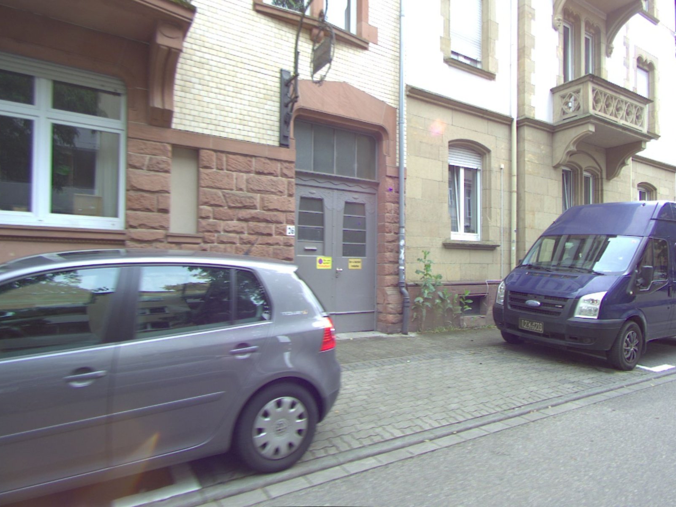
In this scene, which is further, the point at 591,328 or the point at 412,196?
the point at 412,196

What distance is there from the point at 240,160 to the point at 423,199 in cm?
381

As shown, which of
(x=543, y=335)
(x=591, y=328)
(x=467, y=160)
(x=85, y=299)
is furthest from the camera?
(x=467, y=160)

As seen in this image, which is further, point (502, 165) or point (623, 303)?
point (502, 165)

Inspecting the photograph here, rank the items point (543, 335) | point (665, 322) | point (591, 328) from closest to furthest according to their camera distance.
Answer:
point (591, 328) < point (543, 335) < point (665, 322)

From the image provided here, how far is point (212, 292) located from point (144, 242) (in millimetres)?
2167

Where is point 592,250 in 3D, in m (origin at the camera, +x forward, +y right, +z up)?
(7.74, 4.62, 0.05)

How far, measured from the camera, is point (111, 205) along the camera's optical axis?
19.3 ft

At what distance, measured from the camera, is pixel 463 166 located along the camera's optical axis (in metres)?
9.63

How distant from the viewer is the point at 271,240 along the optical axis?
653 centimetres

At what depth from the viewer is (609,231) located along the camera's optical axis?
6.82 meters

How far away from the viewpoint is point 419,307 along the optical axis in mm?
8071

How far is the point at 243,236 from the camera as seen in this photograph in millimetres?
6294

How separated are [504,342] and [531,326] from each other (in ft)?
3.49

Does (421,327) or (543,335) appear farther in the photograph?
(421,327)

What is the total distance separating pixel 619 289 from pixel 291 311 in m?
5.30

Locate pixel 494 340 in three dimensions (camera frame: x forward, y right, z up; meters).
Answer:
(7.49, 2.78, -1.49)

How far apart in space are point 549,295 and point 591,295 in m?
0.56

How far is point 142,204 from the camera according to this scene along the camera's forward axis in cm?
551

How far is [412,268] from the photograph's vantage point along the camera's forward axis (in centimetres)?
804

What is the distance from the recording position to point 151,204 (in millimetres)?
5582

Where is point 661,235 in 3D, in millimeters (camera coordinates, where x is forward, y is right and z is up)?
(6896, 5200, 276)

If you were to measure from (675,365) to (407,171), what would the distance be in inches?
203
